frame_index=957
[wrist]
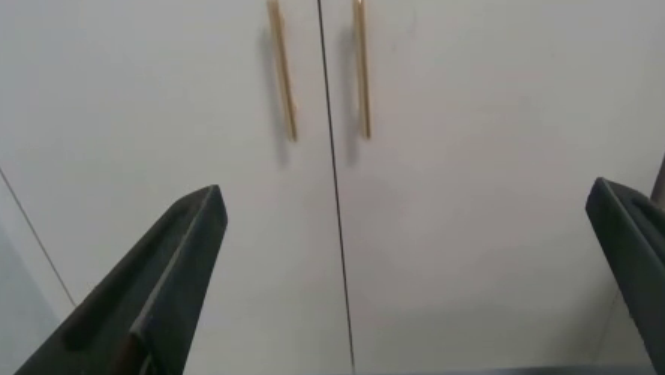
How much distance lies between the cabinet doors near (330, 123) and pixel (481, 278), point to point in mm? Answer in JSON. {"answer_mm": 282}
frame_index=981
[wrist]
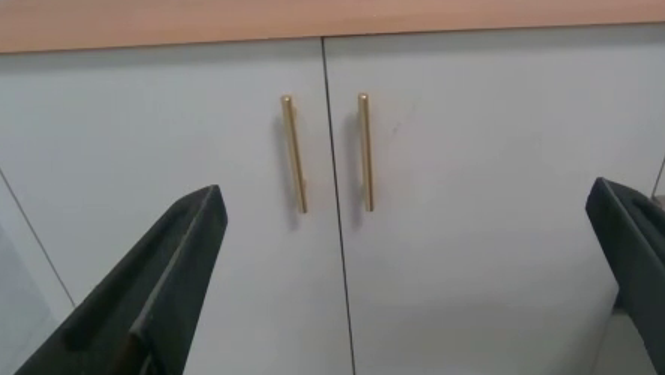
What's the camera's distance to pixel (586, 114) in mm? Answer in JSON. {"answer_mm": 478}
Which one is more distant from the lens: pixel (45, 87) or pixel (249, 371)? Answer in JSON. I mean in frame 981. {"answer": "pixel (249, 371)"}
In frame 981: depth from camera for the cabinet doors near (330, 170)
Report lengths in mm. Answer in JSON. {"answer_mm": 523}
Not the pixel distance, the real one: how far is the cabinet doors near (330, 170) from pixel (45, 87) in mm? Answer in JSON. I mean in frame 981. {"answer_mm": 278}
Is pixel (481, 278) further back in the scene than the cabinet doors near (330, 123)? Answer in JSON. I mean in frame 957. {"answer": true}
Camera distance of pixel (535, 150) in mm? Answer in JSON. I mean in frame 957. {"answer_mm": 507}
